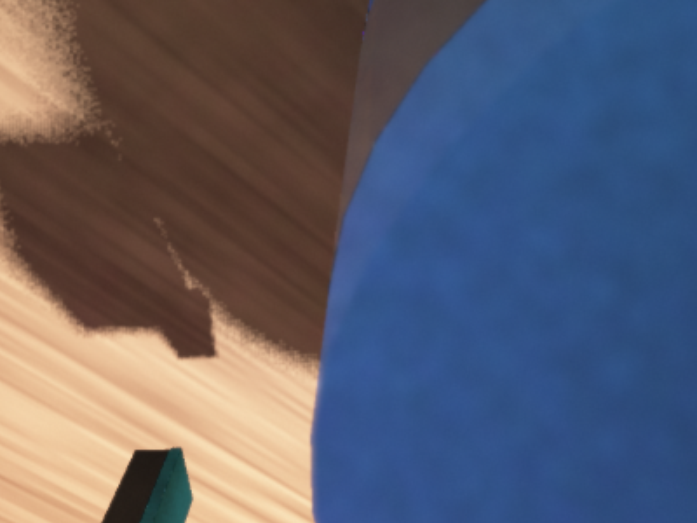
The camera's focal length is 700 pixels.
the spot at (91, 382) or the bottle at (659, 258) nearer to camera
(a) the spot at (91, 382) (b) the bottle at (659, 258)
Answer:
(b) the bottle at (659, 258)
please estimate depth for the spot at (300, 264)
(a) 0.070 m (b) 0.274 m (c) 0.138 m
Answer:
(c) 0.138 m
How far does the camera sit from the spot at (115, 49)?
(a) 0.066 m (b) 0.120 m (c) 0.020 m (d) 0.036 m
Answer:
(b) 0.120 m
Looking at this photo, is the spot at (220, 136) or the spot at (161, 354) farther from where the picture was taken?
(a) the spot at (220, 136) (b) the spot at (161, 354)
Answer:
(b) the spot at (161, 354)
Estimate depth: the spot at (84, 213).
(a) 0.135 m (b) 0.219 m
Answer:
(a) 0.135 m
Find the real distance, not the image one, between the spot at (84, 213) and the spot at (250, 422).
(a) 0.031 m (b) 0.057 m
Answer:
(b) 0.057 m
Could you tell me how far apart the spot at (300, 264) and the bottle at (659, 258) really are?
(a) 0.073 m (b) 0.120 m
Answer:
(b) 0.120 m
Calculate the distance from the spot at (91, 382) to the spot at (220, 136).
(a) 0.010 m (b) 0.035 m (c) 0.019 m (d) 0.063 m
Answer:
(d) 0.063 m
